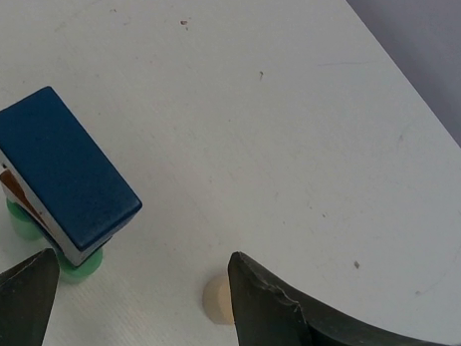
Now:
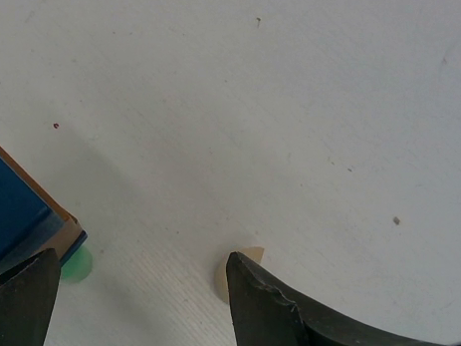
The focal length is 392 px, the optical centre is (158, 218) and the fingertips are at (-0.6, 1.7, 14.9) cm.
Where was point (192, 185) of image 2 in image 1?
[191, 209]
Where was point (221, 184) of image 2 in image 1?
[216, 211]
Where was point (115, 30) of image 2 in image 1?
[138, 56]
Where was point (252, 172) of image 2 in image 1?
[244, 204]
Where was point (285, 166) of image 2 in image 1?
[272, 203]
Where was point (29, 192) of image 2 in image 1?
[126, 187]
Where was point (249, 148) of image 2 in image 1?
[243, 183]
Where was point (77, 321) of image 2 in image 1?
[70, 323]
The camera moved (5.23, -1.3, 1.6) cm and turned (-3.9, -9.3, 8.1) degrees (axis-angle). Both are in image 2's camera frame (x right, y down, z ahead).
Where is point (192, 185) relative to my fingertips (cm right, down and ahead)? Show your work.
Match in image 1: (191, 209)
Lens distortion: small
Corrected for the turn = (191, 209) rotated by (3.9, 9.3, -8.1) degrees = (253, 172)
Parallax in x = 253 − 192 = 61 px
Pixels from centre = 253 − 158 = 95 px
Depth = (focal length × move right − pixels from centre × move ahead) / parallax = (392 × 5.23 − 95 × 1.6) / 61 = (2050.16 − 152) / 61 = 1898.16 / 61 = 31.1 cm
Right of the camera = (x − centre x) × depth / focal length = (192 − 158) × 31.1 / 392 = 2.7 cm
Down from the camera = (y − centre y) × depth / focal length = (185 − 218) × 31.1 / 392 = -2.6 cm
From the fingertips = (right, down, depth) − fingertips = (2.7, -2.6, 31.1) − (-0.6, 1.7, 14.9) = (3.3, -4.3, 16.2) cm
Between the fingers? no
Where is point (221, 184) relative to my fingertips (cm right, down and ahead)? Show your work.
Match in image 1: (216, 211)
Lens distortion: small
Corrected for the turn = (216, 211) rotated by (3.9, 9.3, -8.1) degrees = (280, 170)
Parallax in x = 280 − 221 = 59 px
Pixels from centre = 280 − 158 = 122 px
Depth = (focal length × move right − pixels from centre × move ahead) / parallax = (392 × 5.23 − 122 × 1.6) / 59 = (2050.16 − 195.2) / 59 = 1854.96 / 59 = 31.4 cm
Right of the camera = (x − centre x) × depth / focal length = (221 − 158) × 31.4 / 392 = 5.0 cm
Down from the camera = (y − centre y) × depth / focal length = (184 − 218) × 31.4 / 392 = -2.7 cm
From the fingertips = (right, down, depth) − fingertips = (5.0, -2.7, 31.4) − (-0.6, 1.7, 14.9) = (5.6, -4.4, 16.5) cm
Between the fingers? no
